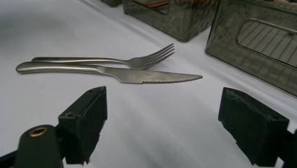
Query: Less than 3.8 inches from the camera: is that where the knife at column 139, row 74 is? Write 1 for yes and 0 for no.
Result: 0
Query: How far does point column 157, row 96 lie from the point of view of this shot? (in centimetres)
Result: about 16.6 centimetres
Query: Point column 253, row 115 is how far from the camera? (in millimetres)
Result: about 68 millimetres
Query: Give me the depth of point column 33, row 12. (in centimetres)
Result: about 31.3 centimetres
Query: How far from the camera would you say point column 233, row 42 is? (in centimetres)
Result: about 17.7 centimetres
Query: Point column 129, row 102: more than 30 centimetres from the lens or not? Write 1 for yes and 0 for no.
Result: 0
